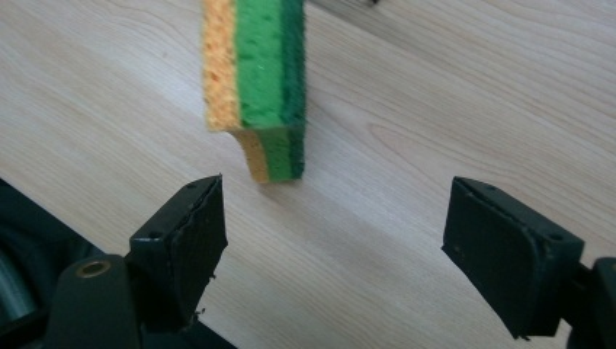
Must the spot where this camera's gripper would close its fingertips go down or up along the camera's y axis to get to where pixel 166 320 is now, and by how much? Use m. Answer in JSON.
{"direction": "down", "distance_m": 0.025}

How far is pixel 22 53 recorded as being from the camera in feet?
0.639

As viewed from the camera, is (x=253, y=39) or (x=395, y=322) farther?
(x=395, y=322)

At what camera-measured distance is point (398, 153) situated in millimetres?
175

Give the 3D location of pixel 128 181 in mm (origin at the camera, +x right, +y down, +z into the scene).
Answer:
(-100, 4, 176)

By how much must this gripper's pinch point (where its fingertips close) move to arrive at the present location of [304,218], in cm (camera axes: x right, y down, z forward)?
(-1.0, 1.7, 5.6)

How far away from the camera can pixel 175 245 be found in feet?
0.217

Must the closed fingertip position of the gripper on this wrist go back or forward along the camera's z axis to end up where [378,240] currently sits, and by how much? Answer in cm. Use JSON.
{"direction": "forward", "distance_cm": 5.3}

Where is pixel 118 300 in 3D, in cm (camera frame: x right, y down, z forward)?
(-3.4, 2.2, 5.6)

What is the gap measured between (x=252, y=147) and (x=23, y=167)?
14.8cm

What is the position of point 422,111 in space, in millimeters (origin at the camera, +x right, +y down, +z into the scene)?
(65, -36, 180)

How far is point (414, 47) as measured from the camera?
0.189m

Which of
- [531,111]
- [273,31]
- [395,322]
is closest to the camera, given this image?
[273,31]

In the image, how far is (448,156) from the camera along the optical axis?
0.174 m

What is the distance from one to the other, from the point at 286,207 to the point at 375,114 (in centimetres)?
7.3

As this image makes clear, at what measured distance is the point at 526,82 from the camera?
0.182 metres

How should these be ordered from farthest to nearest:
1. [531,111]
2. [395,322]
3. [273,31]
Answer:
[531,111]
[395,322]
[273,31]

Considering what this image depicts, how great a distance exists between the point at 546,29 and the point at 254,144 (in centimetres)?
19.4

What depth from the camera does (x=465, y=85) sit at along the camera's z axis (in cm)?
18.3

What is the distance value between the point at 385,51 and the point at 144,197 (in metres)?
0.162

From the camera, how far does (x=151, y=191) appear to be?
17.4 centimetres

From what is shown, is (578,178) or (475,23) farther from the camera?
(475,23)

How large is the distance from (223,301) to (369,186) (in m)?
0.097

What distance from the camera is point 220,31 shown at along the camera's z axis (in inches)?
3.13

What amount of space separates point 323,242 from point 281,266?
0.025 meters

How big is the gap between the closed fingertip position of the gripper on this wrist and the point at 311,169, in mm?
63

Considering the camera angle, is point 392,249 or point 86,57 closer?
point 392,249
